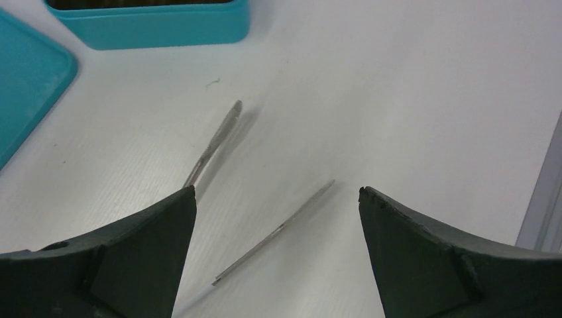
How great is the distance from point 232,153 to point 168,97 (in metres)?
0.091

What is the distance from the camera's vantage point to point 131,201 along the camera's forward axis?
0.929ft

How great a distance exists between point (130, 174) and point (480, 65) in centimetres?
40.6

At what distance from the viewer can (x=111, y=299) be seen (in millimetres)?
75

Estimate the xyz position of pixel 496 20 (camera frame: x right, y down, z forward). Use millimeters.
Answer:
(262, -168, 342)

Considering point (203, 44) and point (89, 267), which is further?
point (203, 44)

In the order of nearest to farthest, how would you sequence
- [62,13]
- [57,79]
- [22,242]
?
[62,13], [22,242], [57,79]

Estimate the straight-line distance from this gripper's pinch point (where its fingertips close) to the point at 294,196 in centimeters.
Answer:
14.7

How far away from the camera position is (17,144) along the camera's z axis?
0.282 meters

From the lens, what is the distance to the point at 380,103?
0.316 metres

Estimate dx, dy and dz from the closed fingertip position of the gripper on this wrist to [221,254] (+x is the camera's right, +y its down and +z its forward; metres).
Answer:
(-0.055, 0.076, 0.131)

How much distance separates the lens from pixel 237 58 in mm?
314

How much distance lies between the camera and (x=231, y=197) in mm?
290

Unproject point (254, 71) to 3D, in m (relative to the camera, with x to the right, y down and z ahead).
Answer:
(-0.028, -0.097, 0.313)

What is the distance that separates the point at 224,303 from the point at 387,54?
1.040 ft

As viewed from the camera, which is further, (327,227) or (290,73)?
(290,73)

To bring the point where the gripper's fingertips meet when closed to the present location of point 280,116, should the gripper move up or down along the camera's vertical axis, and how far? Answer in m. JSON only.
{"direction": "up", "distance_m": 0.063}

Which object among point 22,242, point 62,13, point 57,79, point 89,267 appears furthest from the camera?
point 57,79

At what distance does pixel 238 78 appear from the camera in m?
0.310

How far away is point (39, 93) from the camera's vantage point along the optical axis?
291 millimetres

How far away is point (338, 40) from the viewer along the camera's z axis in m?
0.325

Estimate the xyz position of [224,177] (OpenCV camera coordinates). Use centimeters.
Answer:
(-5.6, 1.8, 29.3)

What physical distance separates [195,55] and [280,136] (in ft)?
0.420

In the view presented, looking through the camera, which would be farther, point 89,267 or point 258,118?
point 258,118

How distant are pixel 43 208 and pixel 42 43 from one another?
17.3 centimetres

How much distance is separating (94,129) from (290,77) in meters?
0.212

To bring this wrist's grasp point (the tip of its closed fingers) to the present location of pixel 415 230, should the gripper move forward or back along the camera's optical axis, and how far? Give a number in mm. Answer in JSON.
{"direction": "back", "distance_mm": 61}
